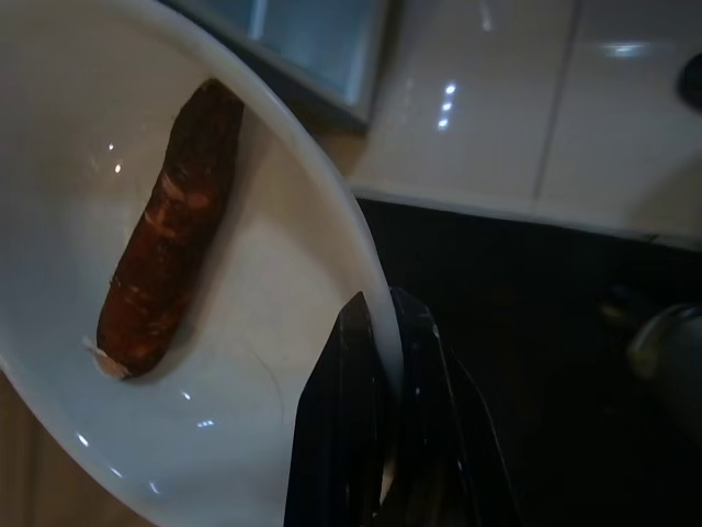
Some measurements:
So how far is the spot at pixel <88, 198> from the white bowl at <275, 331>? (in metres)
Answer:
0.078 m
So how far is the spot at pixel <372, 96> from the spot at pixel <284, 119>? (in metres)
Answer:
0.716 m
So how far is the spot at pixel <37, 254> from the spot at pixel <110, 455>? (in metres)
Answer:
0.072 m
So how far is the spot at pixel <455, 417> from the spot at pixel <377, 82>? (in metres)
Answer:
0.730 m
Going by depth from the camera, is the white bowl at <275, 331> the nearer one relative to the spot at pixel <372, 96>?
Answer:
yes
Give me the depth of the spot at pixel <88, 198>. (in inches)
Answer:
5.7 in
